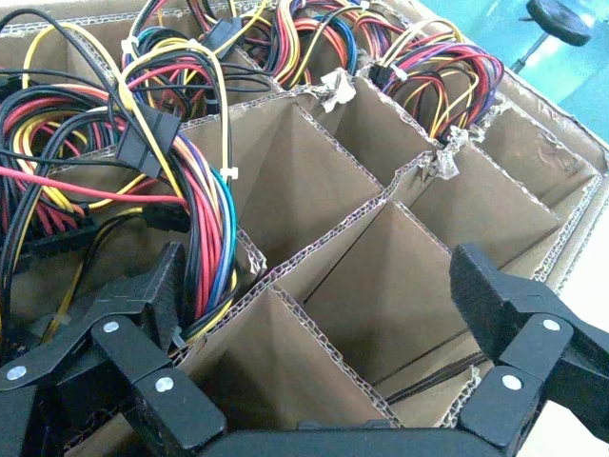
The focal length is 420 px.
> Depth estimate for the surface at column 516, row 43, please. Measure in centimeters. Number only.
283.8
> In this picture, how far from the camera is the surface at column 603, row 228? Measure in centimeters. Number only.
25.3
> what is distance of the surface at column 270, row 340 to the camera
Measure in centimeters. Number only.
16.6
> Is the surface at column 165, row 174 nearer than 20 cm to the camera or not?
yes
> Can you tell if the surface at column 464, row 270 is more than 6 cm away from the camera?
yes
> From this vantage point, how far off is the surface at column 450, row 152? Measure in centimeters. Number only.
25.5
